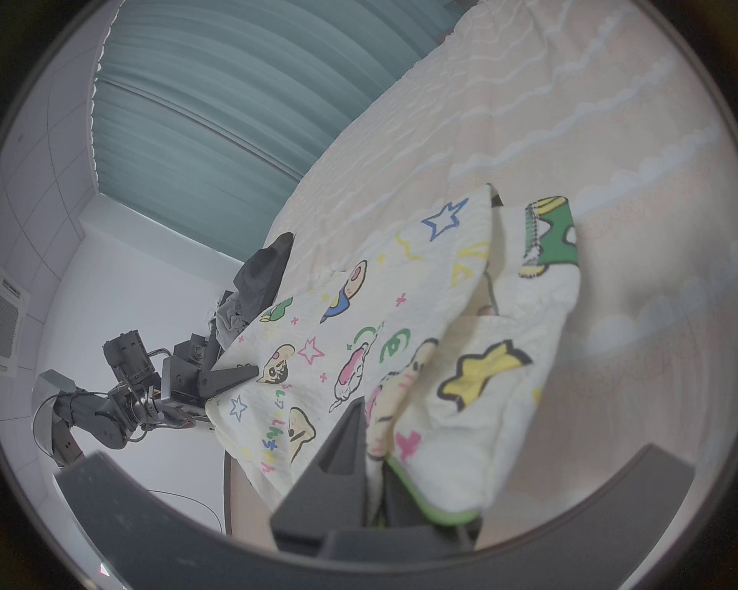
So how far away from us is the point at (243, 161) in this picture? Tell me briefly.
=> Approximately 50.1 inches.
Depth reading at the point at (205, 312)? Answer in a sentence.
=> The depth is 82.1 inches.
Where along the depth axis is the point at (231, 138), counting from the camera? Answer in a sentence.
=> I'd say 42.4 inches.
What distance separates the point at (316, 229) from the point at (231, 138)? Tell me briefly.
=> Straight line: 60.8 inches.
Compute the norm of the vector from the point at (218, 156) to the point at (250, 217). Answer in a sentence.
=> I'd say 28.3 inches.
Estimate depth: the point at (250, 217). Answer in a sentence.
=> I'd estimate 72.0 inches.
